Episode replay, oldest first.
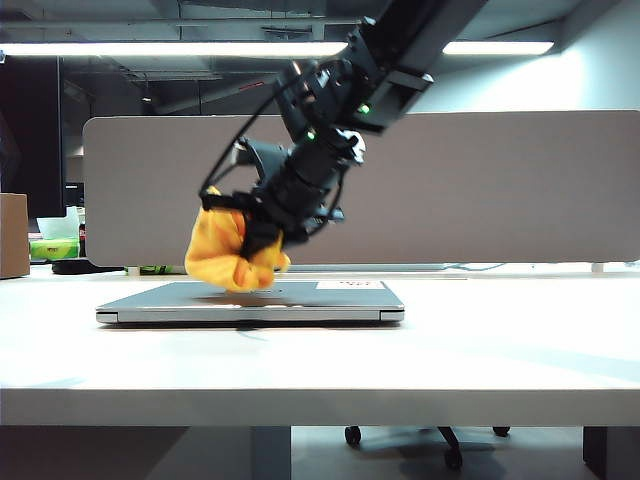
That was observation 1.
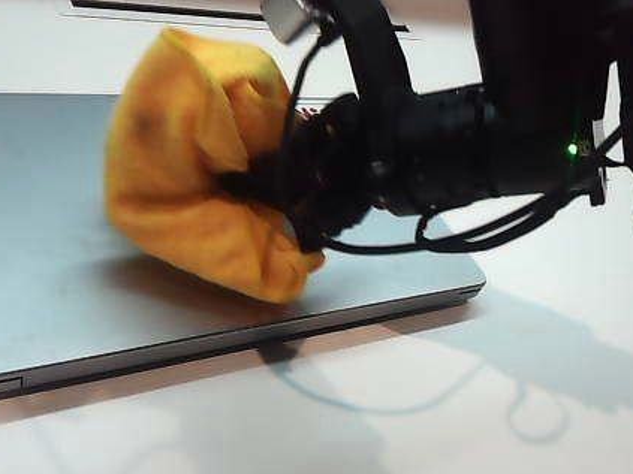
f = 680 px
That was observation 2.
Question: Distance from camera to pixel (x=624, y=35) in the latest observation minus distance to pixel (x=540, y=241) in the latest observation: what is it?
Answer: -299 millimeters

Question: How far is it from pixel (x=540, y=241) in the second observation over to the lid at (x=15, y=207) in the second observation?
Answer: 397 millimeters

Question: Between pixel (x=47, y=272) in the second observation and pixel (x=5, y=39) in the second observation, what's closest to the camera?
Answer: pixel (x=47, y=272) in the second observation

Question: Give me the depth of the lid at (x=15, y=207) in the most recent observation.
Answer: 403 millimeters

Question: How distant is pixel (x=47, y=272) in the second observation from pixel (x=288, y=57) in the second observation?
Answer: 376 millimeters

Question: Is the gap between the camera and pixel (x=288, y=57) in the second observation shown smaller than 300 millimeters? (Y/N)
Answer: N

